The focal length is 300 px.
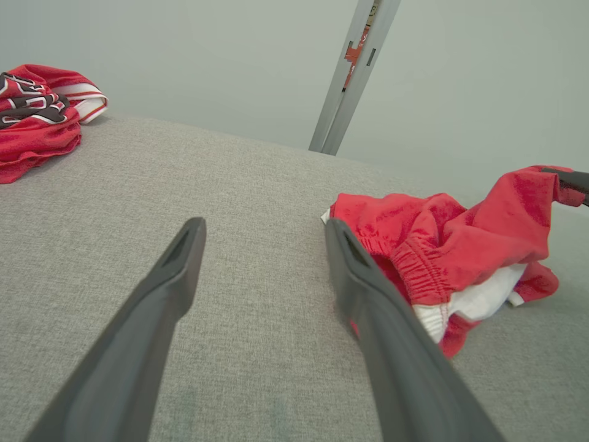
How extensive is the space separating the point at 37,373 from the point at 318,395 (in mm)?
152

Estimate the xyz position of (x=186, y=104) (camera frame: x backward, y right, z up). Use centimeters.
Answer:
(-64.8, -24.3, 26.8)

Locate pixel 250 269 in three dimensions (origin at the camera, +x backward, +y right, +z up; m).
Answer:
(-0.227, -0.033, -0.037)

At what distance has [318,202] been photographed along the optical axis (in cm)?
32.4

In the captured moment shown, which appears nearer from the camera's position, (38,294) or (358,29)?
(38,294)

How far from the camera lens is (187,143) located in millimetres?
357

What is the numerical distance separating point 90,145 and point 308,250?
0.259 m

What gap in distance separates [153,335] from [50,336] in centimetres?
14.1

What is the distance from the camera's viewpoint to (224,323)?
0.621 feet

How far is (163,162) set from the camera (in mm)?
304

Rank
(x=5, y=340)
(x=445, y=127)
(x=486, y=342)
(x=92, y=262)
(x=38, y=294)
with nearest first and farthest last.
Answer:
(x=5, y=340) → (x=38, y=294) → (x=92, y=262) → (x=486, y=342) → (x=445, y=127)

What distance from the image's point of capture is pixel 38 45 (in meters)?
0.525

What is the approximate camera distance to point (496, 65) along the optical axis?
0.693m

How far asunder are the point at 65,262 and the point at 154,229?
0.065m

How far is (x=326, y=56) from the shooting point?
0.633m

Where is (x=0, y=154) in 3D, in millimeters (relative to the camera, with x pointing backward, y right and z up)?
(-216, -247, 56)

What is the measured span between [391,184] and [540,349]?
234 mm

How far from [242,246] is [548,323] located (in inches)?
10.90

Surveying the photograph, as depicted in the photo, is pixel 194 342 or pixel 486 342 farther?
pixel 486 342

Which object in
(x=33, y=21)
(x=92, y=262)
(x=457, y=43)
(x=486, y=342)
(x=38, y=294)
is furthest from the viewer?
(x=457, y=43)

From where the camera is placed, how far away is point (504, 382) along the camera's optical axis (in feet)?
0.732

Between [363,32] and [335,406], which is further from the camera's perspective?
[363,32]

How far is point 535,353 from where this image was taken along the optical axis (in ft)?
0.827
